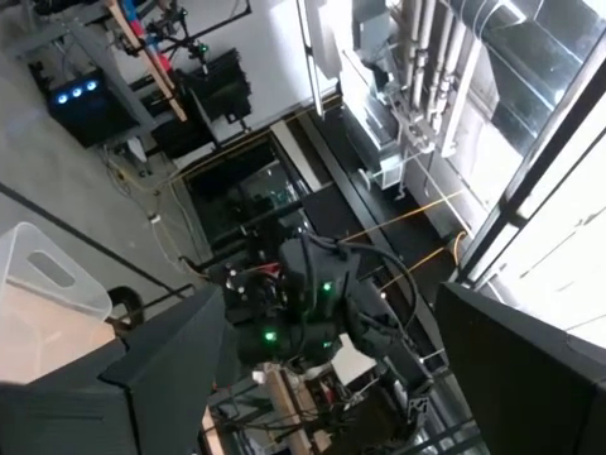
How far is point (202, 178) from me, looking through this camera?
4.84m
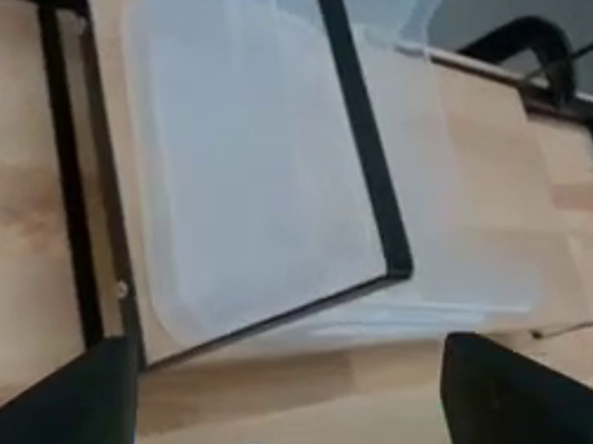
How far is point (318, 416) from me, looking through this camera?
0.42m
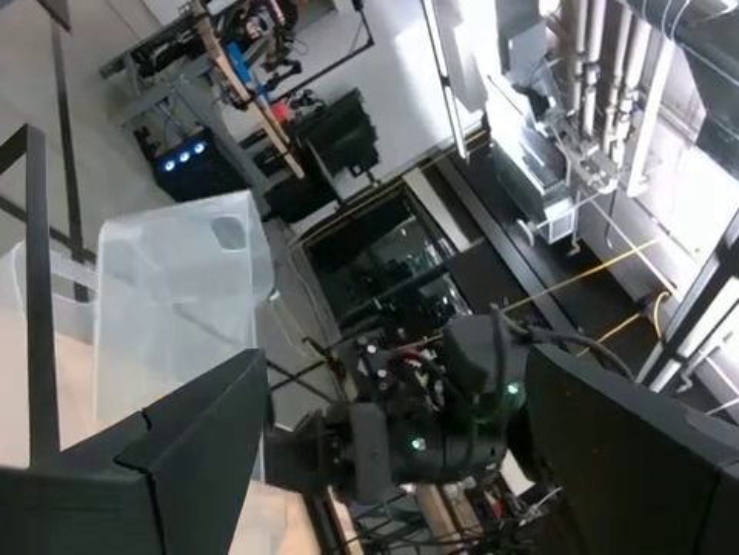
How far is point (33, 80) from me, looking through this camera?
2.34m
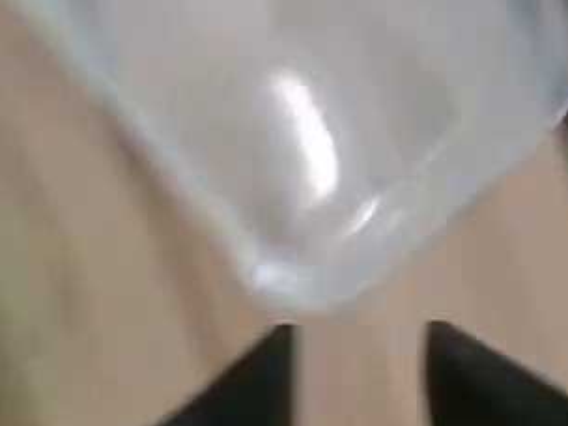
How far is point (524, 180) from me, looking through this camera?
0.32m
